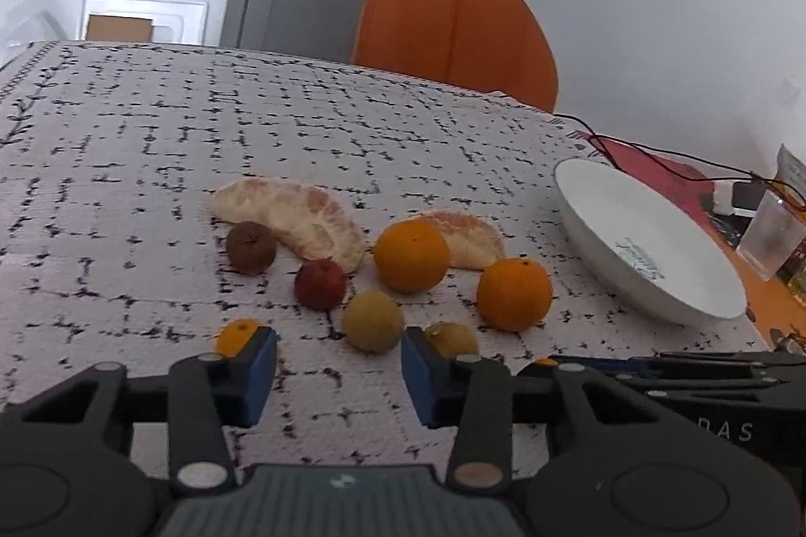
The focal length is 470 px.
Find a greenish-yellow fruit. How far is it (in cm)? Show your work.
Location: (372, 319)
Edges: (363, 351), (382, 292)
Apparent span = √((382 − 363)² + (351 − 292)²) = 62 px
Physical span ≈ 2.7 cm
Depth = focal length × physical span / apparent span = 470 × 2.7 / 62 = 20.5 cm
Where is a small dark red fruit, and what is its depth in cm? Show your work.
Location: (319, 288)
Edges: (294, 285), (347, 285)
Apparent span = 347 − 294 = 53 px
Physical span ≈ 2.4 cm
Depth = focal length × physical span / apparent span = 470 × 2.4 / 53 = 21.3 cm
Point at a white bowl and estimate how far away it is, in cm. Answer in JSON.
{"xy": [639, 245], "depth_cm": 36.1}
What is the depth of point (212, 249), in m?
0.234
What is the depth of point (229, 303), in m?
0.208
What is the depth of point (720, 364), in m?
0.165
